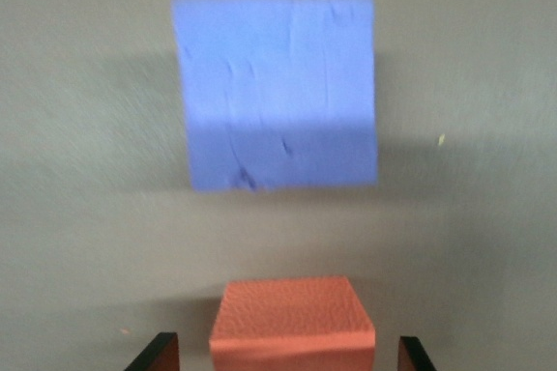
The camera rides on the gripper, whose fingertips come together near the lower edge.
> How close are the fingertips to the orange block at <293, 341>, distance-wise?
Around 3 centimetres, I'd say.
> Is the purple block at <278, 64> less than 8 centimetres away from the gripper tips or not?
No.
